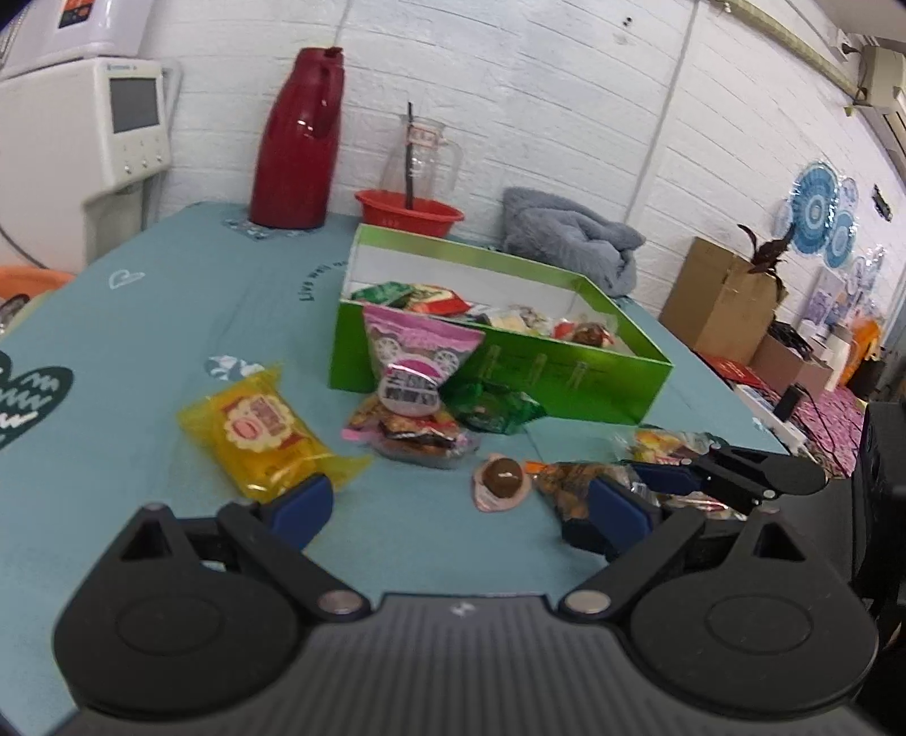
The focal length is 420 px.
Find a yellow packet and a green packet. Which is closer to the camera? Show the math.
Yellow packet: at (247, 425), depth ≈ 18.4 cm
Green packet: at (486, 407), depth ≈ 28.8 cm
Comparison: 18.4 < 28.8
Closer to the camera: yellow packet
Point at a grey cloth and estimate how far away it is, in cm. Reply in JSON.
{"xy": [548, 228], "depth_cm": 63.7}
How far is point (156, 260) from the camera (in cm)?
38.1
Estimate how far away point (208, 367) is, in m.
0.267
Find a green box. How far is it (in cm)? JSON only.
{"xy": [577, 381], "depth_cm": 32.4}
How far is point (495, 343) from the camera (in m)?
0.290
